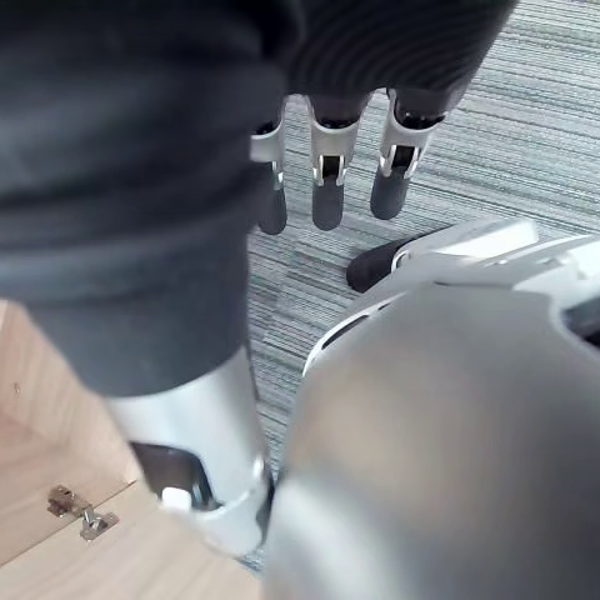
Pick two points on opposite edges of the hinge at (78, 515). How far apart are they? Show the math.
Real span ≈ 9.5 cm
Edge pixels: (47, 498), (105, 530)
Apparent span = √((105 − 47)² + (530 − 498)²) = 66 px
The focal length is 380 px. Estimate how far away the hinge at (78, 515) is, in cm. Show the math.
Distance from the camera = focal length × real span ÷ apparent span = 380 × 9.5 ÷ 66 = 54.7 cm
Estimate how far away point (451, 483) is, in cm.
7.3
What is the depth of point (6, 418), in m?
0.66
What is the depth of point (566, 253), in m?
0.13
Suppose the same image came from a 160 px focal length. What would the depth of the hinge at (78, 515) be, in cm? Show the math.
Distance from the camera = focal length × real span ÷ apparent span = 160 × 9.5 ÷ 66 = 23.0 cm
